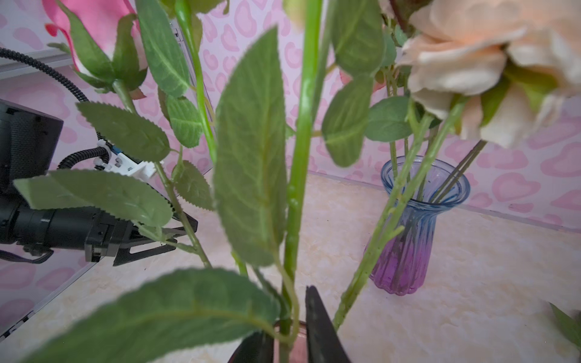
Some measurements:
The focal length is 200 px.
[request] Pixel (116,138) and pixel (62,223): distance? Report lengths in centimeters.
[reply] 17.3 centimetres
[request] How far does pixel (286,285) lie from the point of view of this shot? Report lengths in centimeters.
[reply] 8.1 centimetres
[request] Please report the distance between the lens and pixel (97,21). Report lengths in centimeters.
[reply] 11.7 centimetres
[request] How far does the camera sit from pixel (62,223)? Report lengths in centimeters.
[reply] 20.5 centimetres
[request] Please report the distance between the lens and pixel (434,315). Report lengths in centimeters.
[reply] 34.0 centimetres
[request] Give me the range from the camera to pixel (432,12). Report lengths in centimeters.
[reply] 8.8 centimetres
